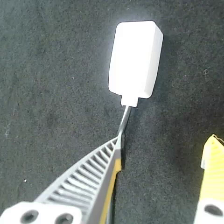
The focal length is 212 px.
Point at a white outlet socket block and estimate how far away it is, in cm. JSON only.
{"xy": [135, 58], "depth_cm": 14.2}
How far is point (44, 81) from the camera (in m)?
0.198
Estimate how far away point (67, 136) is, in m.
0.181
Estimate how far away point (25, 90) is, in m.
0.206
